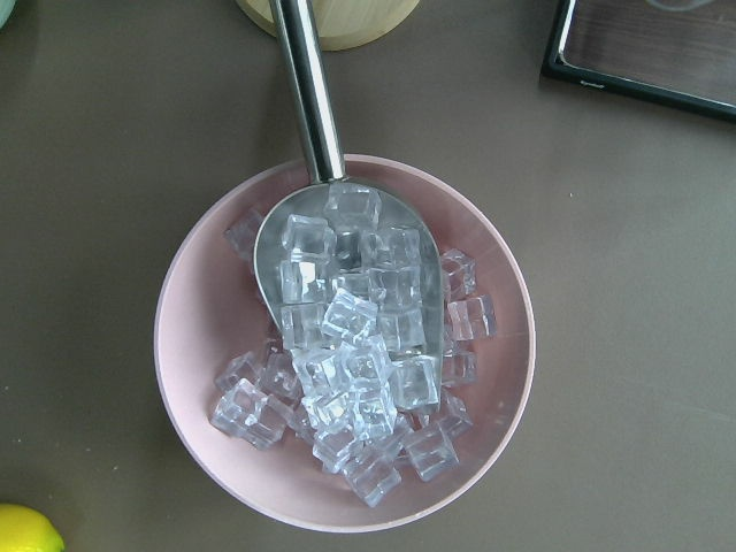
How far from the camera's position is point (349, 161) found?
0.272 meters

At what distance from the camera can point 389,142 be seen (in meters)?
0.367

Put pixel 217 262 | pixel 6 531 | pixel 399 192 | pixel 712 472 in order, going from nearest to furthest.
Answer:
pixel 399 192, pixel 217 262, pixel 6 531, pixel 712 472

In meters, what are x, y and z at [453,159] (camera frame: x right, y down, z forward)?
(0.058, -0.079, 0.367)

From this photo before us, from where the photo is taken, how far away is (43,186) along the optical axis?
37.5 centimetres

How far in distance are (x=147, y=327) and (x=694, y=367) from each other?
0.385m

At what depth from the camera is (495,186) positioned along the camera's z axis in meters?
0.367

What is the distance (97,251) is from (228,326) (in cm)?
12.0

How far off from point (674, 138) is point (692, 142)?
1.3cm

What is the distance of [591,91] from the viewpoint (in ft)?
1.187

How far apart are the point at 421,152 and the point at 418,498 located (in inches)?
8.68

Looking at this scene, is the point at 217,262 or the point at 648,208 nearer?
the point at 217,262

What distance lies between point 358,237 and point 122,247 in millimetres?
193

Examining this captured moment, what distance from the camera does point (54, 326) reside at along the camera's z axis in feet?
1.249

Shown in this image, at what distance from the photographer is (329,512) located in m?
0.293

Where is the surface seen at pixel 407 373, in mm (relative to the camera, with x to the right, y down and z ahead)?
(20, 52, 282)

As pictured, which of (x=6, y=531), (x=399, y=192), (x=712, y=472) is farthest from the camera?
(x=712, y=472)

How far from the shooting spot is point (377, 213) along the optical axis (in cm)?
27.4

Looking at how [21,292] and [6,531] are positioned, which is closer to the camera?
[6,531]

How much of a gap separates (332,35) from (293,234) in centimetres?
15.6

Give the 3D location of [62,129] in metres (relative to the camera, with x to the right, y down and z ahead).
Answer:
(-0.216, -0.102, 0.373)

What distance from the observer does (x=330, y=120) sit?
0.249 meters
